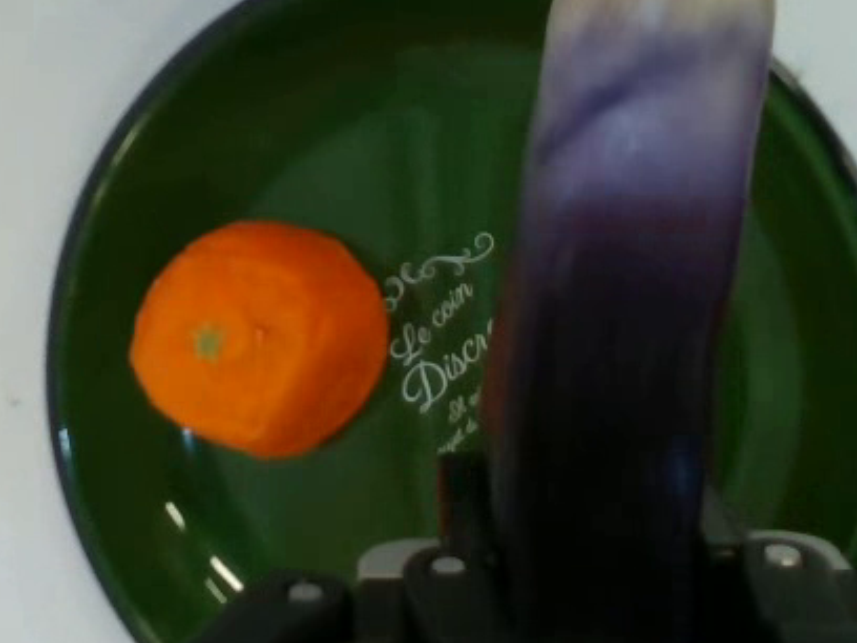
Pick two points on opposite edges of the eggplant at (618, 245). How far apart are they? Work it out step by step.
True size ≈ 2.3 cm
Endpoints: (518, 233), (735, 261)
Size in pixels = √((735 − 518)² + (261 − 233)²) = 219 px
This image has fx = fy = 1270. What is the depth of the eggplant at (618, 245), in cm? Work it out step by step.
Depth = focal length × true size ÷ size in pixels = 1270 × 2.3 ÷ 219 = 13.3 cm
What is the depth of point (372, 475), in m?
0.367
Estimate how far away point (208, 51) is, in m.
0.358
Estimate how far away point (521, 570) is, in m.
0.146
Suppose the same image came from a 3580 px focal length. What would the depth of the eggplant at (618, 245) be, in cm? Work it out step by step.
Depth = focal length × true size ÷ size in pixels = 3580 × 2.3 ÷ 219 = 37.6 cm
